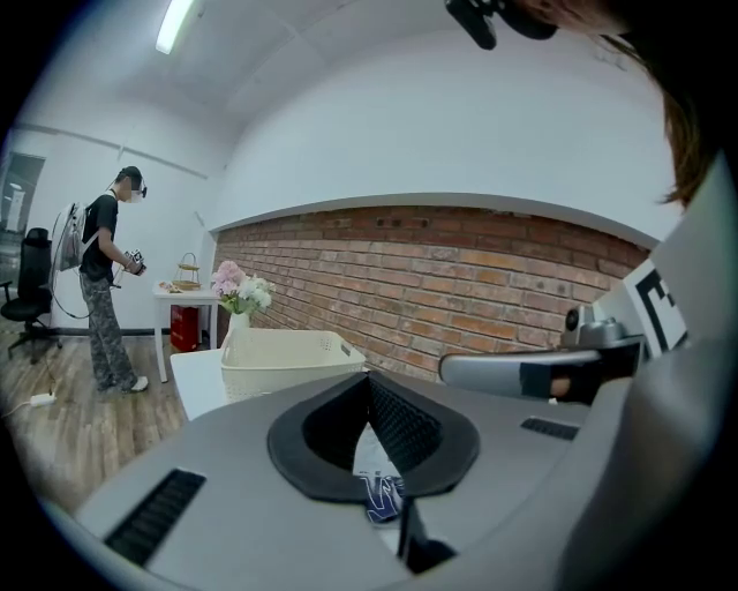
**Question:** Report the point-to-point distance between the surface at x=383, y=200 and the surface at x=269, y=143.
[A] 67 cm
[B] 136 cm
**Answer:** B

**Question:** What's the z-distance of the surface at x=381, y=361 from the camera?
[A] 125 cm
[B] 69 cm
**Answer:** B

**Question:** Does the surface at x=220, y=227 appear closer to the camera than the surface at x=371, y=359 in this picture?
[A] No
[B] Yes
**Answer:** A

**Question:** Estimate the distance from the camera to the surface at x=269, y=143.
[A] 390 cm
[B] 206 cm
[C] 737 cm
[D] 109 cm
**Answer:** D

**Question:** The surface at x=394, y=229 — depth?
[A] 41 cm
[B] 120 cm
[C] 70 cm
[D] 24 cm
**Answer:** C

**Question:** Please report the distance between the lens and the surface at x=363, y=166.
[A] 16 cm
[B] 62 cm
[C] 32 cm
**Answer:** B

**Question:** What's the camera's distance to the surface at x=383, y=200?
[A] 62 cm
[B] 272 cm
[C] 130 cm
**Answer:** A

